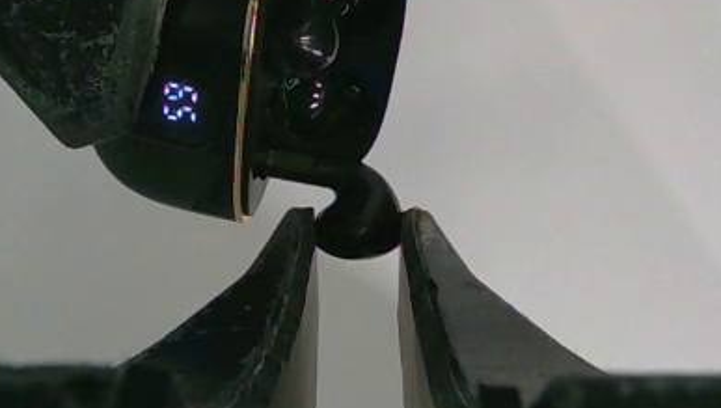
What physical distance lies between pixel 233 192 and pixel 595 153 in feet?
1.84

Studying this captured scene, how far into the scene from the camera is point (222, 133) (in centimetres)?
12.4

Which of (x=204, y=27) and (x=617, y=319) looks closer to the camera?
(x=204, y=27)

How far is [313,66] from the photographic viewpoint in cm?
12.8

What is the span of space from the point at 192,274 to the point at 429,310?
601 mm

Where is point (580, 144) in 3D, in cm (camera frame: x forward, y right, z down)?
(65.1, 17.9, -4.9)

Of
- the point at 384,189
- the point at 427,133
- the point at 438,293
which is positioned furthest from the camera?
the point at 427,133

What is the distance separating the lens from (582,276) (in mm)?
673

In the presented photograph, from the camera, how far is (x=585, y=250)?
0.67m

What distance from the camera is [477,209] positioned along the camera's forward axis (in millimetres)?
664

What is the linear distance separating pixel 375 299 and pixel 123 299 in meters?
0.21

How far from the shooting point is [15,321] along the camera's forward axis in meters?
0.68

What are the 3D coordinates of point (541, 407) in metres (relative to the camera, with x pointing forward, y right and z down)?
(0.043, 0.010, 0.011)

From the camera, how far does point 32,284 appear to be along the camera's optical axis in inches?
26.39

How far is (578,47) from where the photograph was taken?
0.64 metres

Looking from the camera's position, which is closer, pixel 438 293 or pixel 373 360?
pixel 438 293

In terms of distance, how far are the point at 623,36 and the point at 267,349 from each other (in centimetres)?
61.7

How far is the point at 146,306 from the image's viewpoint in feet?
2.23

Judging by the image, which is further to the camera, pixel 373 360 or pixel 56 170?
pixel 373 360

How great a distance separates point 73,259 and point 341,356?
23.8cm

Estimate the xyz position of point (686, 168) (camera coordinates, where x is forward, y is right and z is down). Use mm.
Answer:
(658, 268, -30)

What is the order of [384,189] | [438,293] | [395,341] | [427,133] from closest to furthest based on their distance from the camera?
[438,293] < [384,189] < [427,133] < [395,341]
